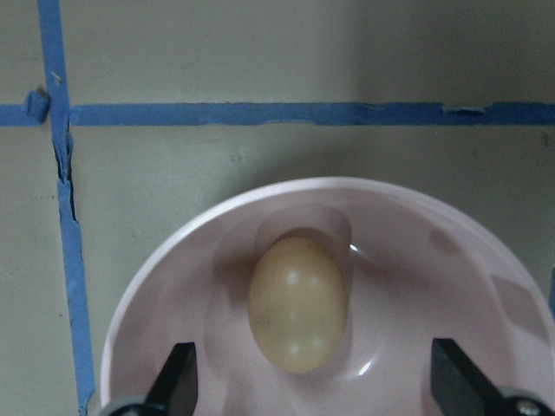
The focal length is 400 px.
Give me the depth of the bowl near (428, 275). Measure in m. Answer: 0.164 metres.
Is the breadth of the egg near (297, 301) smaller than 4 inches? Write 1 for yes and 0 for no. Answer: 1
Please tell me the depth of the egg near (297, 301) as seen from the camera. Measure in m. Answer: 0.147 metres.
